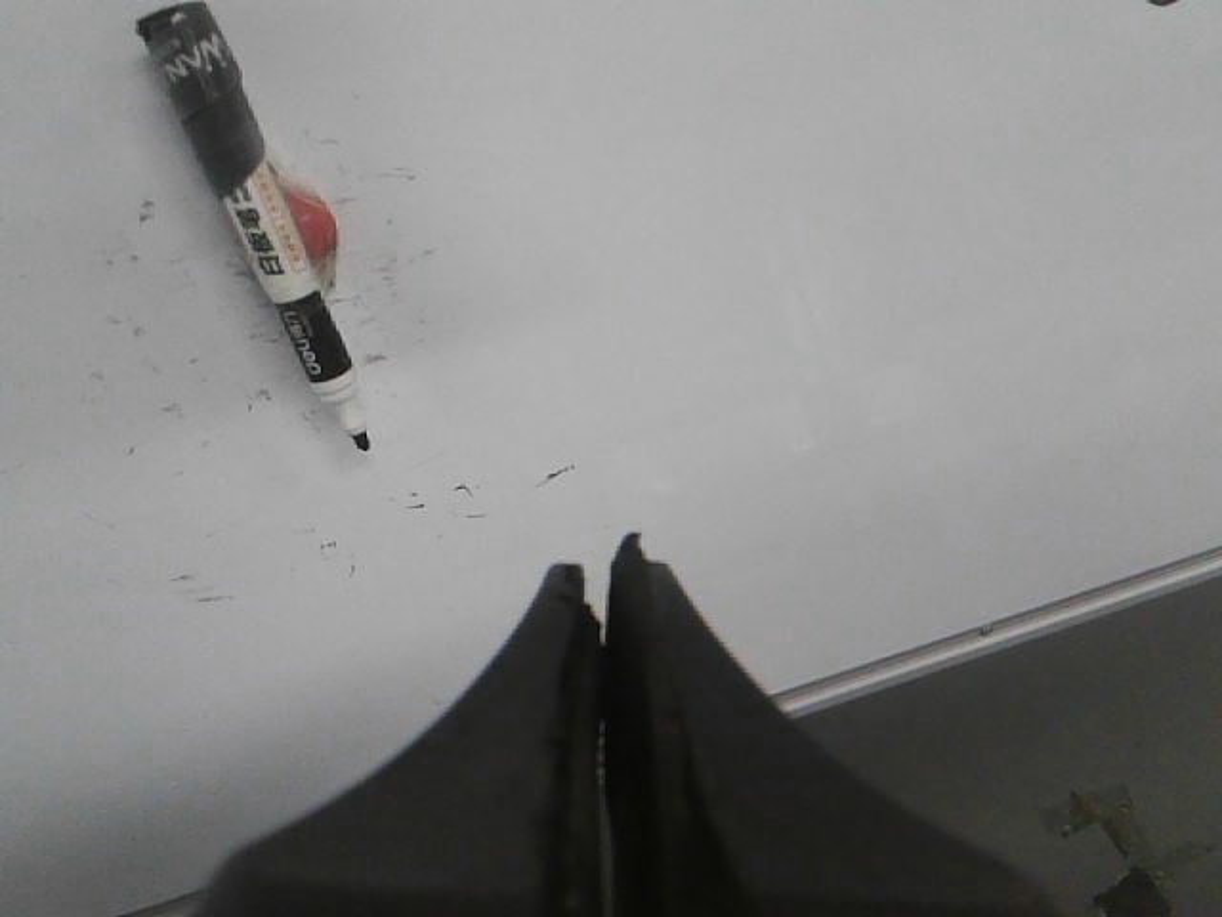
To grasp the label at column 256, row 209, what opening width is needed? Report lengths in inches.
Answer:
0.6in
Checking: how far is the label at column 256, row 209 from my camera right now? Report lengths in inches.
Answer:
10.5in
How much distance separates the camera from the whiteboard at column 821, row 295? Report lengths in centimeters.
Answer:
34.8cm
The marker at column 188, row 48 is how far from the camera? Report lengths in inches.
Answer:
9.7in
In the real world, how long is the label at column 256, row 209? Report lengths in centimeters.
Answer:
3.6cm
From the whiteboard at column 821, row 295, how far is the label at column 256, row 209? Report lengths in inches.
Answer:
7.7in
